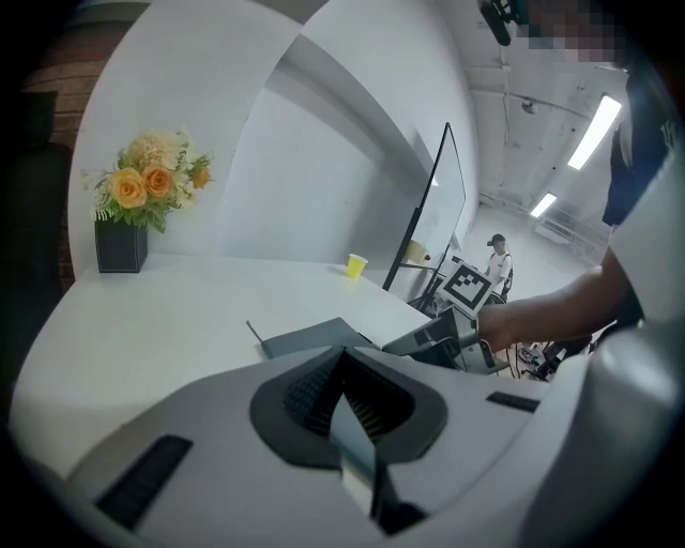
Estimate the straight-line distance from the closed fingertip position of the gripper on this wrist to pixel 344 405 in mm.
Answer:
109

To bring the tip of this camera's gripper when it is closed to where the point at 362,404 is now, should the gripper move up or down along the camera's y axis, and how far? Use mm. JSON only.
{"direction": "down", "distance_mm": 31}

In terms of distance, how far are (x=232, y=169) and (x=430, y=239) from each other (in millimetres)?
1227

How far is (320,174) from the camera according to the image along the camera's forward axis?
65.8cm

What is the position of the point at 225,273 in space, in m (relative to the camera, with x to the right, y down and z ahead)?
(-0.260, 0.005, 0.315)

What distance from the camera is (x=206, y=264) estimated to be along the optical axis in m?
0.311

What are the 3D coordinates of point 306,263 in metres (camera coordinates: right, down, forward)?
(-0.125, -0.026, 0.569)

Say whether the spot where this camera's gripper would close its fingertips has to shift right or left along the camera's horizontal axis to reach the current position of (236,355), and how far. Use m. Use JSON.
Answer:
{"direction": "left", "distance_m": 0.136}

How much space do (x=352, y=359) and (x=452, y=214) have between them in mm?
1698

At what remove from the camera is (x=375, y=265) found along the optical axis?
4.385 ft

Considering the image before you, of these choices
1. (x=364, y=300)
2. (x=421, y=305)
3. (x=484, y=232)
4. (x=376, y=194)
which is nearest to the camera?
(x=364, y=300)

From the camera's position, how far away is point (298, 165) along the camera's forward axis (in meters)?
0.572

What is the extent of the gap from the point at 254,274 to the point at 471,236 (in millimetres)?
4941

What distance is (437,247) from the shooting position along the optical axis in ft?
4.355

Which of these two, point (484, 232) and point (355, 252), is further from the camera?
point (484, 232)

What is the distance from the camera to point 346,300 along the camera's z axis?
41.1 cm

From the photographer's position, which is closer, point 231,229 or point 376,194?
point 231,229

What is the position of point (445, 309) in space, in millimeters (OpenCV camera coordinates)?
(144, 54, 197)

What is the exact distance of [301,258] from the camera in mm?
803

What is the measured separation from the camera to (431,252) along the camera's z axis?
1.254 m

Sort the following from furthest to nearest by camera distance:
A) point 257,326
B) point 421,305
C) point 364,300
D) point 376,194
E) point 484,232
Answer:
point 484,232
point 421,305
point 376,194
point 364,300
point 257,326

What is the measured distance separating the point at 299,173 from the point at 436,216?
36.20 inches

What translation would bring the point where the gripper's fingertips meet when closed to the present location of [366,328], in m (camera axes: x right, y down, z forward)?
(0.045, 0.066, 0.213)

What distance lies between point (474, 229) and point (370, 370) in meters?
5.062

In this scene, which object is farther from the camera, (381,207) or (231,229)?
(381,207)

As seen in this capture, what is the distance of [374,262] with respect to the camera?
129.8 centimetres

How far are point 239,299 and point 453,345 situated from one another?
358 mm
